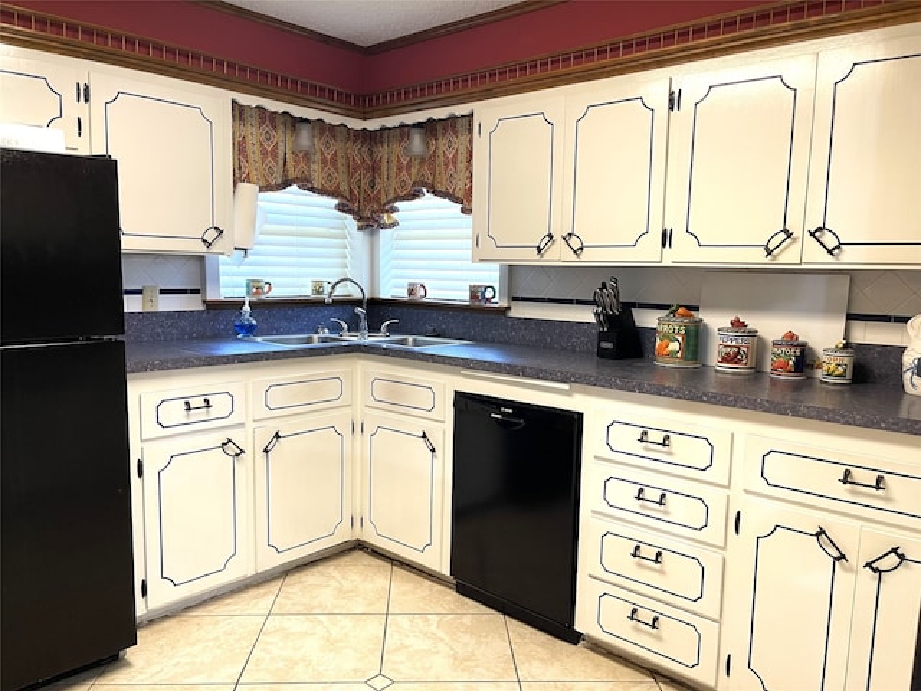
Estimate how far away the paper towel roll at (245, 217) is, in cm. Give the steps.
Edge pixels: (246, 182), (243, 250)
Real size ≈ 30.6 cm
Size in pixels = √((246 - 243)² + (250 - 182)²) = 68 px
Focal length ≈ 670 px
Depth = focal length · real size / size in pixels = 670 · 30.6 / 68 = 301.5 cm
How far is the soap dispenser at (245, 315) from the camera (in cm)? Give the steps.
Edge pixels: (249, 298), (236, 336)
Real size ≈ 19.2 cm
Size in pixels = √((249 - 236)² + (336 - 298)²) = 40 px
Depth = focal length · real size / size in pixels = 670 · 19.2 / 40 = 321.6 cm
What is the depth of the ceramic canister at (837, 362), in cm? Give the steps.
Edge pixels: (840, 340), (840, 384)
Real size ≈ 14.4 cm
Size in pixels = 384 - 340 = 44 px
Depth = focal length · real size / size in pixels = 670 · 14.4 / 44 = 219.3 cm
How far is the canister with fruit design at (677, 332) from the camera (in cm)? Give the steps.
Edge pixels: (677, 306), (677, 366)
Real size ≈ 22.6 cm
Size in pixels = 366 - 306 = 60 px
Depth = focal length · real size / size in pixels = 670 · 22.6 / 60 = 252.4 cm
